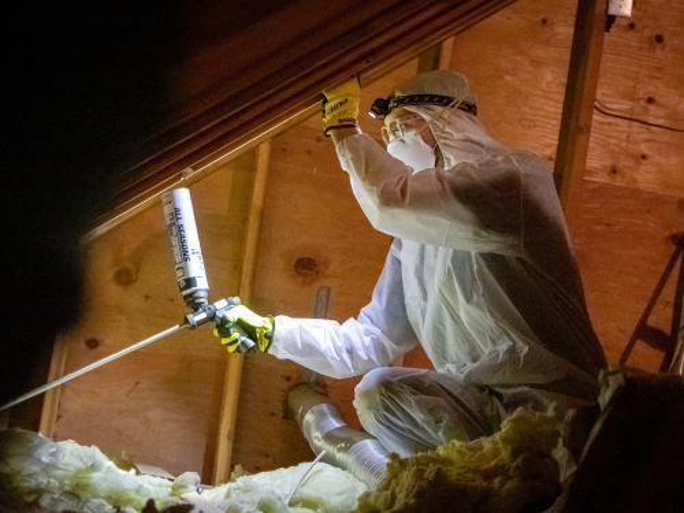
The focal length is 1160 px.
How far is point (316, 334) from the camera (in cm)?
344.8
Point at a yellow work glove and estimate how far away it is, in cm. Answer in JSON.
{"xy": [341, 106], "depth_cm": 307.0}
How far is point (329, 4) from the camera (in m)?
2.465
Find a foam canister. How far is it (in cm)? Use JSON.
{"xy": [185, 246], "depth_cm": 311.8}
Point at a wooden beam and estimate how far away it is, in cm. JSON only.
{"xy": [244, 297], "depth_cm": 376.3}
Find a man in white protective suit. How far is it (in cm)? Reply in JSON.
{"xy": [446, 278], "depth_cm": 325.3}
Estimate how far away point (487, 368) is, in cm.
307.6
